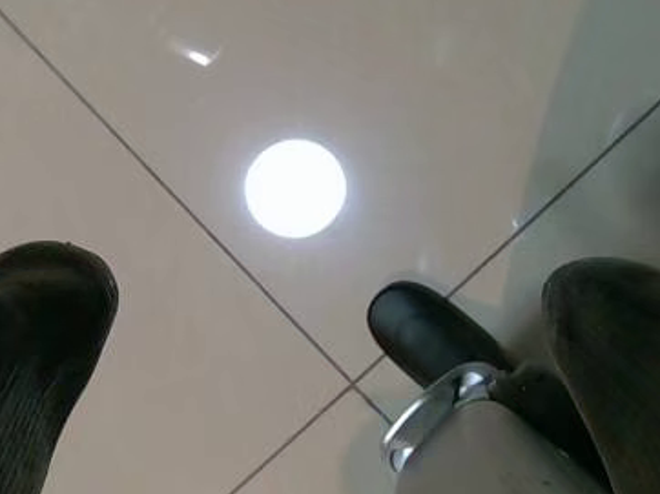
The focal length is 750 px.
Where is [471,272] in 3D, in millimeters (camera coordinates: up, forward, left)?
(-21, 650, -120)

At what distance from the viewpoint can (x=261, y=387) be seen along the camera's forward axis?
684 mm

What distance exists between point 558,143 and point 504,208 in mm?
70

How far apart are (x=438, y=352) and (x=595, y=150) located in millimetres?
212

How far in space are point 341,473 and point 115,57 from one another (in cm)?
43.5

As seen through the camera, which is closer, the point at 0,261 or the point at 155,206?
the point at 0,261

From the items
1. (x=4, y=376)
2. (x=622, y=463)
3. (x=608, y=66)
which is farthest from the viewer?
(x=608, y=66)

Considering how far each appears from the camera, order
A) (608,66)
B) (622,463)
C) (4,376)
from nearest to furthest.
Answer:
(4,376) < (622,463) < (608,66)

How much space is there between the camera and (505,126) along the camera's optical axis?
2.062 feet

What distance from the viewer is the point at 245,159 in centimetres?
66.0

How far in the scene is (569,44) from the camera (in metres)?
0.614

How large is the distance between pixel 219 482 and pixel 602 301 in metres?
0.661

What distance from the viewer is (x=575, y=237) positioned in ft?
2.081

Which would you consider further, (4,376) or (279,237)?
(279,237)

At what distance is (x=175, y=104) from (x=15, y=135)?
17.6 cm

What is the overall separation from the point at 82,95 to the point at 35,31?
79mm

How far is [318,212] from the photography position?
65.9 cm

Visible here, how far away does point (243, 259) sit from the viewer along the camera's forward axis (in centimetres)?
67.4

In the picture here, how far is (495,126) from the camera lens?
0.630 metres

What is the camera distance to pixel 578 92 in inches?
24.35

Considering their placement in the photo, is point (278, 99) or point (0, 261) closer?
point (0, 261)

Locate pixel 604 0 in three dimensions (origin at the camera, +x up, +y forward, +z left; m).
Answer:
(0.200, 0.607, -0.221)

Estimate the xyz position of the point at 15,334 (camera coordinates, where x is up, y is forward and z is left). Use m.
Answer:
(-0.009, 0.070, 0.031)
